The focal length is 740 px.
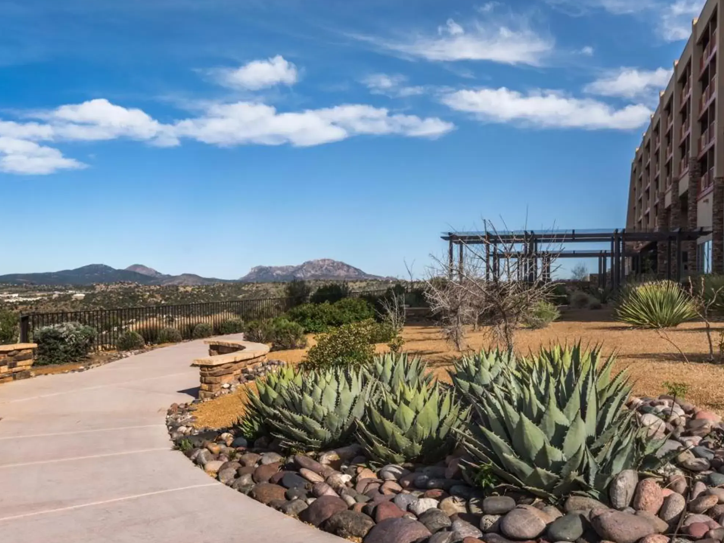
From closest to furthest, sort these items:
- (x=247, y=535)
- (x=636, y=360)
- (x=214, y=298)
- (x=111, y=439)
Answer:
(x=247, y=535), (x=111, y=439), (x=636, y=360), (x=214, y=298)

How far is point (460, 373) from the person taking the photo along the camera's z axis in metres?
8.23

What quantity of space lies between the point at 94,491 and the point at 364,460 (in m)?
2.30

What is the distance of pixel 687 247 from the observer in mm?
45243

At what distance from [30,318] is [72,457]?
12596 millimetres

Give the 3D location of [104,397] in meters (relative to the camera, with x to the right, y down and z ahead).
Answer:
(-4.01, 1.97, 11.60)

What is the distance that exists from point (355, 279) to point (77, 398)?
186 ft

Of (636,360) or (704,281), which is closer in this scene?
(636,360)

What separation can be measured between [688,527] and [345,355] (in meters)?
7.37

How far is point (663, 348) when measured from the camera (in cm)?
1270

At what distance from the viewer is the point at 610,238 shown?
32101mm

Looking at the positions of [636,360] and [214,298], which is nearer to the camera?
[636,360]

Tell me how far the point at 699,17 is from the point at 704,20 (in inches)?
81.8

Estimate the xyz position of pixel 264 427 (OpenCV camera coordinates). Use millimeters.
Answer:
(-1032, 1656, 7792)

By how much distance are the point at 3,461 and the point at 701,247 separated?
42.2 meters

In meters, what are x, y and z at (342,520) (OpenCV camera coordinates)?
(-0.13, 1.69, 4.95)

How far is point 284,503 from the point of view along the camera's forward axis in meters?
5.58

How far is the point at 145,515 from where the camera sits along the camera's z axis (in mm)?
5302

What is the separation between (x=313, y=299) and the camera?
3086 cm

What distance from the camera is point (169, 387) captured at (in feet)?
41.6

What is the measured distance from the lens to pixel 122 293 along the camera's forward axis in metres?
55.5

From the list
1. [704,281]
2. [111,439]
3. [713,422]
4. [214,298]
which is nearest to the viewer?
[713,422]

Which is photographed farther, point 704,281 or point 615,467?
point 704,281
